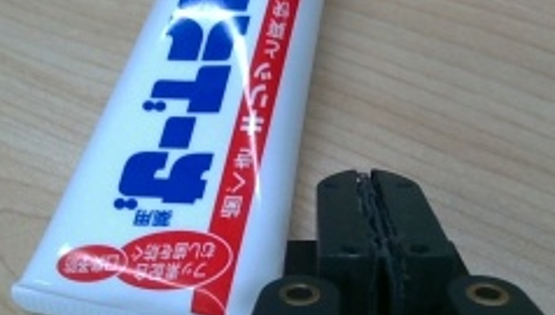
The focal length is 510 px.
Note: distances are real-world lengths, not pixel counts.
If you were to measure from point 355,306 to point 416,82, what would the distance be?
3.43 inches

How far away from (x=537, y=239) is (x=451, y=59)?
5.8 cm

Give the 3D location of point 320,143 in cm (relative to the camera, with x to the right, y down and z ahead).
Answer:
(1.2, -0.4, 13.9)

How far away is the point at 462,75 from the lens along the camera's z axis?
145 mm

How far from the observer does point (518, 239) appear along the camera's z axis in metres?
0.120

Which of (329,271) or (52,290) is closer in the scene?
(329,271)

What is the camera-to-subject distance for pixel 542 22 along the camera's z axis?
0.496 ft

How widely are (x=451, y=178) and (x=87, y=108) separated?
0.346ft

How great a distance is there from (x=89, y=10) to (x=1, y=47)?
0.097 feet

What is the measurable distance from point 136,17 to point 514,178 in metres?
0.125

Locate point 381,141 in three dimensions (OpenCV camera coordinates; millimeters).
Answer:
(29, -4, 138)

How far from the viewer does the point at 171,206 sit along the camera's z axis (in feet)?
0.374

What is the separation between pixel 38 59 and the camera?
165 mm

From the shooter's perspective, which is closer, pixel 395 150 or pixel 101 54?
pixel 395 150

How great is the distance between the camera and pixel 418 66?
0.148 m

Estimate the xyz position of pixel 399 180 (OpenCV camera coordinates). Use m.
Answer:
(0.024, 0.005, 0.097)

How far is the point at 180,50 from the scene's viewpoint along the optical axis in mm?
125

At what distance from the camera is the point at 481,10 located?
0.512 feet

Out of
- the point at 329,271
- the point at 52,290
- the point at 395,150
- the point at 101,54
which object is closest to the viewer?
the point at 329,271

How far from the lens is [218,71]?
0.122 metres

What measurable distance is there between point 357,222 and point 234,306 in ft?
0.126

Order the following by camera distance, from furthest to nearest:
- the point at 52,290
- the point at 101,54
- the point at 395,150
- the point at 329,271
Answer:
1. the point at 101,54
2. the point at 395,150
3. the point at 52,290
4. the point at 329,271
